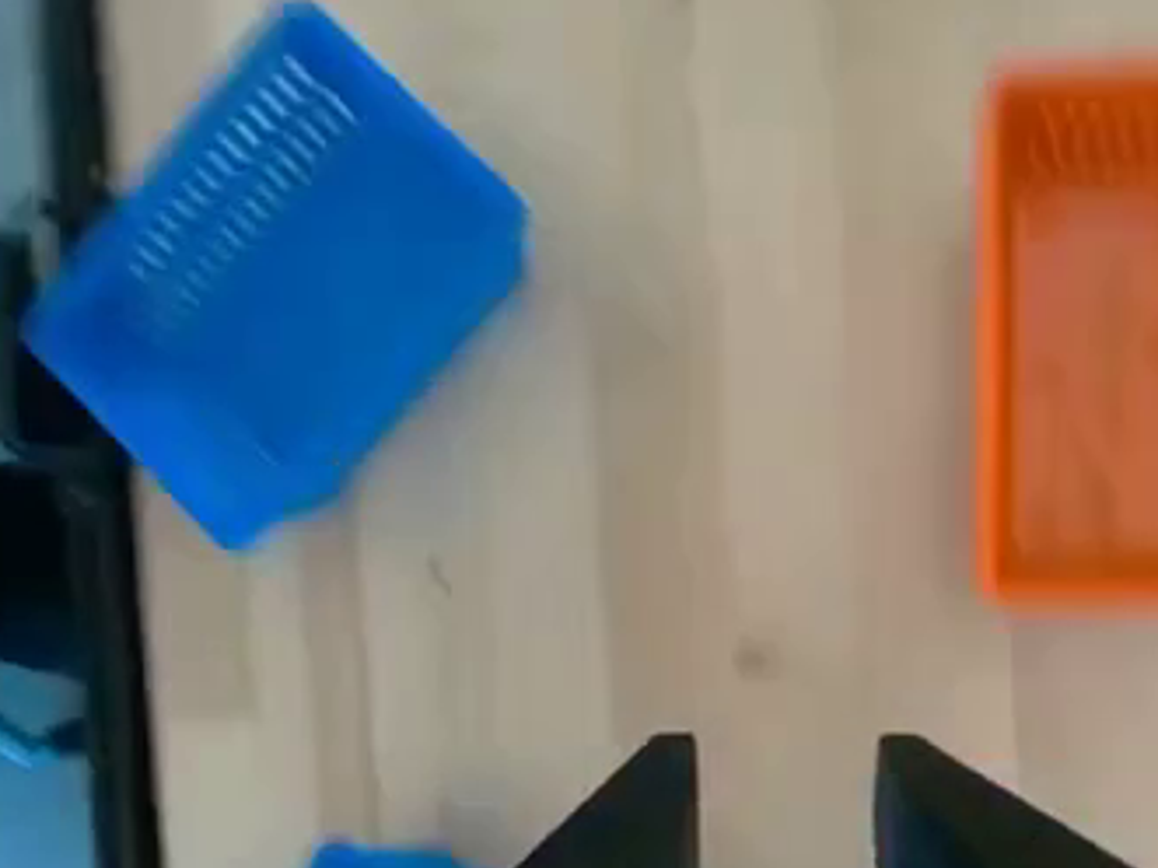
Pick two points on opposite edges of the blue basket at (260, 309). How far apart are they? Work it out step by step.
Physical size ≈ 15.1 cm
Opposite edges: (135, 456), (424, 114)
Apparent size = sqrt((424 - 135)^2 + (456 - 114)^2) = 448 px
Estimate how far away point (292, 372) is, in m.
0.434
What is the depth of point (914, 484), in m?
0.396
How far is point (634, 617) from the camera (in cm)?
41.6
